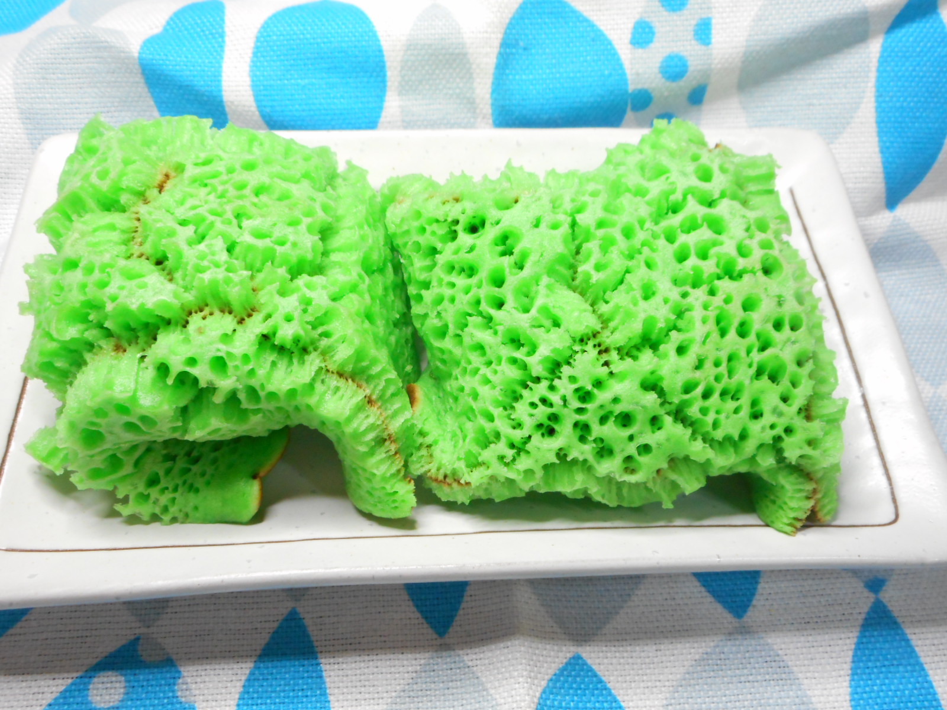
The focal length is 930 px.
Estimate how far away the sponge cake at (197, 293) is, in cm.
21.6
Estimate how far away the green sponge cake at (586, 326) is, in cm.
22.0
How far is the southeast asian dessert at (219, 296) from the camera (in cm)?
21.6
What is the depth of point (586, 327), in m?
0.198
